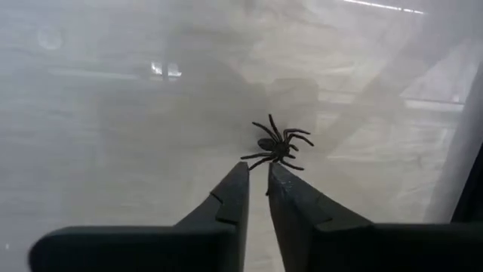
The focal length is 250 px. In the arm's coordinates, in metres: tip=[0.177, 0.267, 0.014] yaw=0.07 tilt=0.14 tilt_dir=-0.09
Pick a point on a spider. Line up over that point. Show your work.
Spider: at (275, 146)
Going straight down, the gripper lands at: (256, 160)
Offset right in the picture ≈ 0.011 m
Offset up in the picture ≈ 0.007 m
Picture right, in the arm's axes = (cos(yaw), sin(yaw)) = (cos(0.07), sin(0.07)) = (0.998, 0.070)
Picture up, in the arm's axes = (-sin(yaw), cos(yaw)) = (-0.070, 0.998)
Move = offset right * picture right + offset up * picture up = 0.011 * (0.998, 0.070) + 0.007 * (-0.070, 0.998) = (0.010, 0.008) m
Target = tip + move = (0.177, 0.267) + (0.010, 0.008) = (0.187, 0.275) m
Distance to move = sqrt(0.010^2 + 0.008^2) = 0.013 m
Lined up to begin with (within 0.02 m)? 0.013 < 0.02, so yes
